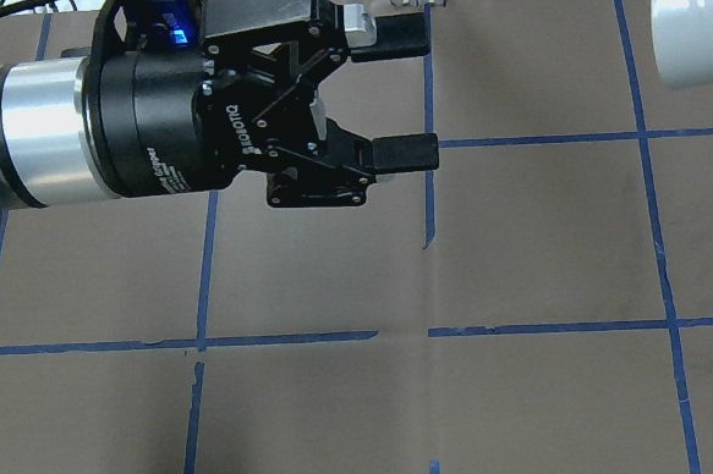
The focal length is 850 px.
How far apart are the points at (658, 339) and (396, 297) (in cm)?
27.2
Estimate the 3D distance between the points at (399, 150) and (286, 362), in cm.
42.2
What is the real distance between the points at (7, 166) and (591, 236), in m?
0.629
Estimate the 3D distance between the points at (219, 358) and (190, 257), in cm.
13.1
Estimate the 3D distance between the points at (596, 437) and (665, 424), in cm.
6.9
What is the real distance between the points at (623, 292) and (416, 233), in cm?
23.0
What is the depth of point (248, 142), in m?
0.460
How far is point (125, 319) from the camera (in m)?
0.910
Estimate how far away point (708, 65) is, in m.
0.402
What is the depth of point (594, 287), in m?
0.898
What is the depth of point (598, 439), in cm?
83.0
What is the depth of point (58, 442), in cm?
86.0
